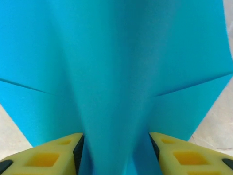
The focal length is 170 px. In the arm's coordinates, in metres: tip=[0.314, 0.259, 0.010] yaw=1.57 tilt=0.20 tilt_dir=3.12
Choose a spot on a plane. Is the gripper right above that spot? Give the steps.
Plane: at (106, 48)
Going straight down, the gripper lands at: (115, 141)
Offset right in the image ≈ -0.003 m
Offset up in the image ≈ 0.050 m
Image right, in the arm's axes = (cos(yaw), sin(yaw)) = (cos(1.57), sin(1.57)) = (0.001, 1.000)
Image up, in the arm's axes = (-sin(yaw), cos(yaw)) = (-1.000, 0.001)
Move = offset right × image right + offset up × image up = -0.003 × (0.001, 1.000) + 0.050 × (-1.000, 0.001) = (-0.050, -0.003) m
Goal = tip + move = (0.314, 0.259) + (-0.050, -0.003) = (0.264, 0.256) m
Distance to move = √((-0.050)² + (-0.003)²) = 0.050 m
Lined up (within 0.02 m)? 0.050 ≥ 0.02, so no
